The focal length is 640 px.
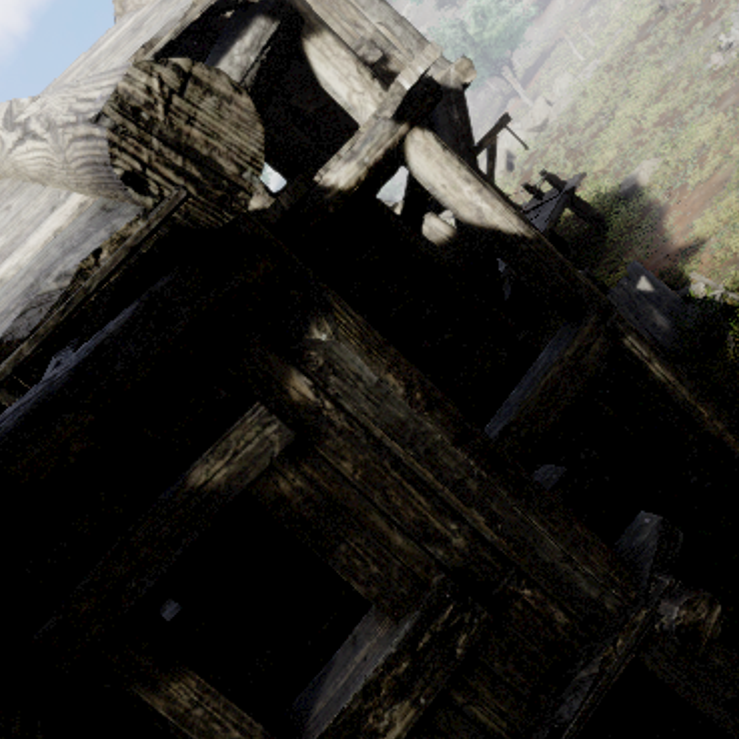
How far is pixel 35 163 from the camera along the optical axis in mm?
3358

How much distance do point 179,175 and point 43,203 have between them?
58.6 inches

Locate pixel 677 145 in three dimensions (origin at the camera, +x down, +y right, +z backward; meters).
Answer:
(-5.78, 8.04, -16.82)

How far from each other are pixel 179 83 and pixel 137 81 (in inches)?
5.3

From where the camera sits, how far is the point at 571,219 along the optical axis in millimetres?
22746

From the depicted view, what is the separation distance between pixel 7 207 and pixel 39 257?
1.64 m

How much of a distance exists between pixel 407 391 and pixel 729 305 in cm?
936

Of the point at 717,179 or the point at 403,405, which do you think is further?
the point at 717,179

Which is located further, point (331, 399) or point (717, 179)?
point (717, 179)

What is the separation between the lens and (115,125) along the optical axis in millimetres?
2173

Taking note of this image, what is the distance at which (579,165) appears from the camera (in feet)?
82.8

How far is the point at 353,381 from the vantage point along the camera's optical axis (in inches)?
118

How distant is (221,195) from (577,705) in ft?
9.25

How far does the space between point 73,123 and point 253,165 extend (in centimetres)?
68

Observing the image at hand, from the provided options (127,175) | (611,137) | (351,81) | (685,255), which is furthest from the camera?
(611,137)

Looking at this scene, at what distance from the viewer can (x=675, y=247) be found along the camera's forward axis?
45.0 ft

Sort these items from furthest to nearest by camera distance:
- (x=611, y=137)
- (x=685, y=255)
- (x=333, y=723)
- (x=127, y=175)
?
(x=611, y=137) > (x=685, y=255) > (x=333, y=723) > (x=127, y=175)

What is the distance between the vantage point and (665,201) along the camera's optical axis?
16019 millimetres

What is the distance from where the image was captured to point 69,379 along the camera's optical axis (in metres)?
2.69

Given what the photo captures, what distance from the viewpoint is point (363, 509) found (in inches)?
118

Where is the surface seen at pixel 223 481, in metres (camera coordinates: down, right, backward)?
(0.49, -0.63, -2.78)

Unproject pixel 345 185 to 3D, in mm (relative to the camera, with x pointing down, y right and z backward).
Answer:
(-1562, -195, -5603)

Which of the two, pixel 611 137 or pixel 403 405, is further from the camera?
pixel 611 137
